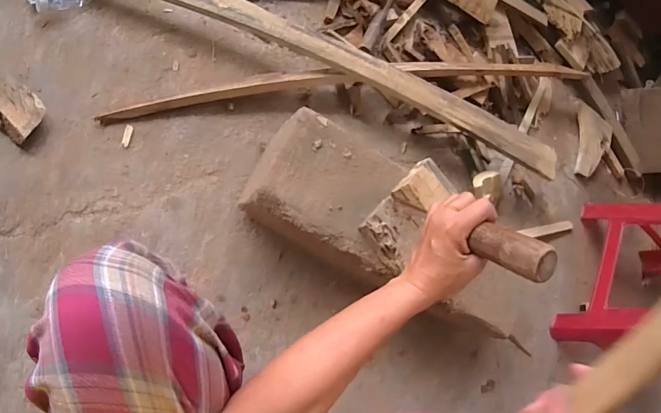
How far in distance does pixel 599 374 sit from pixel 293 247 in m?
0.502

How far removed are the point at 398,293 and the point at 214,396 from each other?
206 millimetres

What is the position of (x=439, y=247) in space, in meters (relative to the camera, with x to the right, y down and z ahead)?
(0.106, 0.040, 0.409)

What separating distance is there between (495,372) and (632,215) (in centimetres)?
49.9

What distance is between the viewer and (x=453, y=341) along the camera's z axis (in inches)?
30.21

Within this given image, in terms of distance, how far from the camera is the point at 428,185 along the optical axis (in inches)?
22.54

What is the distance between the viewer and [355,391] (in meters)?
0.683

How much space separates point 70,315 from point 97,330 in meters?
0.019

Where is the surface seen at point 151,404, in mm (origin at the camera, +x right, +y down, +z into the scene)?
(-107, 113, 215)

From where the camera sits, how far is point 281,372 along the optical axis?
12.74 inches

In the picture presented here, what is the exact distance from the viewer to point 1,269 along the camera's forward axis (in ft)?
1.672

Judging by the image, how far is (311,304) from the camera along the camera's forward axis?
2.242 feet

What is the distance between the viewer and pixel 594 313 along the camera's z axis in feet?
2.560

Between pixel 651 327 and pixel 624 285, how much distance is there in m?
1.110

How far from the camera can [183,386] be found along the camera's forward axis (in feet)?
0.779

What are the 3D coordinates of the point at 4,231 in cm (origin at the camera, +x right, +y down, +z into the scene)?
(-50.2, 2.9, 51.8)

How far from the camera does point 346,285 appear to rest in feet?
2.415
